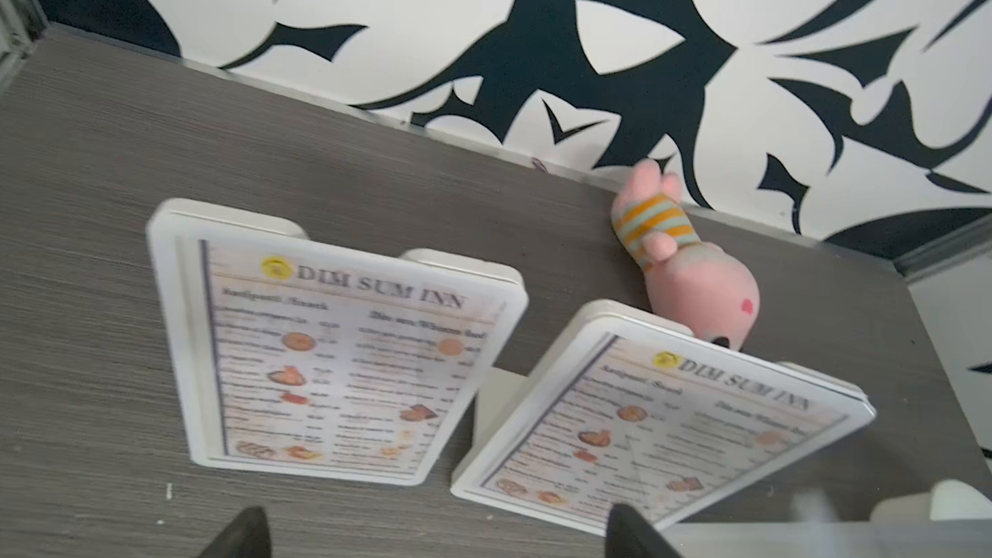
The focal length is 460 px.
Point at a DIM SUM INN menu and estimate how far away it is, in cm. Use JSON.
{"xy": [337, 348], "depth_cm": 24.1}
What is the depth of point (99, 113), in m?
0.435
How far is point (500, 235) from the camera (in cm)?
49.5
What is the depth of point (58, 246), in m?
0.371
